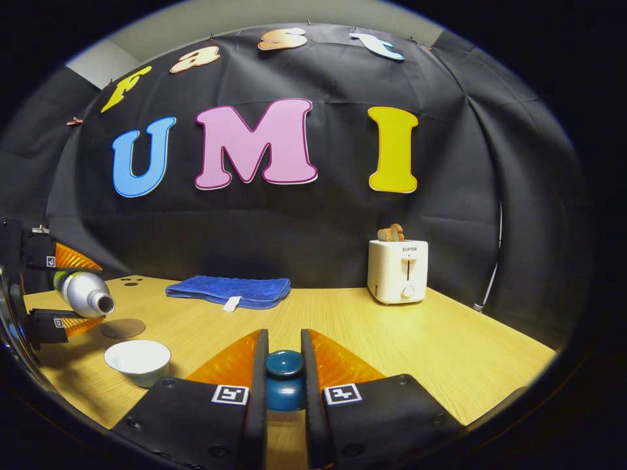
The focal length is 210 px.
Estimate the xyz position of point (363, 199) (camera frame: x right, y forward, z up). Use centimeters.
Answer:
(14.9, 59.7, 11.8)

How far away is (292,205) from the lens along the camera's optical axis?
602 mm

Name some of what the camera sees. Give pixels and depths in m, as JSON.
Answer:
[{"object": "toaster", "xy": [398, 270], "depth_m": 0.434}, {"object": "cloth", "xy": [228, 289], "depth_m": 0.544}, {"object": "teacup lid", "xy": [284, 363], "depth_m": 0.093}]

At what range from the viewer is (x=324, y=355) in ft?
0.33

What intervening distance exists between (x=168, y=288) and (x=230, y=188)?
1.308 ft

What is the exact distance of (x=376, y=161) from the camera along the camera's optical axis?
1.857 feet

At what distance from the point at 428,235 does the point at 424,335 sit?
1.301ft

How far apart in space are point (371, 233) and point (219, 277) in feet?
1.72

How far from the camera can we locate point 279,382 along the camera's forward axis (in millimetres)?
81

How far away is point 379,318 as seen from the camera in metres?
0.38

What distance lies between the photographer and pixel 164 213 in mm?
584

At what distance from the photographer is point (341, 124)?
1.779ft

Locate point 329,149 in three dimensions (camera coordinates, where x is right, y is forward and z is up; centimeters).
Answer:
(5.3, 56.2, 27.9)

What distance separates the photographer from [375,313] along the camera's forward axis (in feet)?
1.37

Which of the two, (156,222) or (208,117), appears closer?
(208,117)

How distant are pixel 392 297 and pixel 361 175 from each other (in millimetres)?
382

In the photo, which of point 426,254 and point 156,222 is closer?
point 426,254

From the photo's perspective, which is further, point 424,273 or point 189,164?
point 189,164
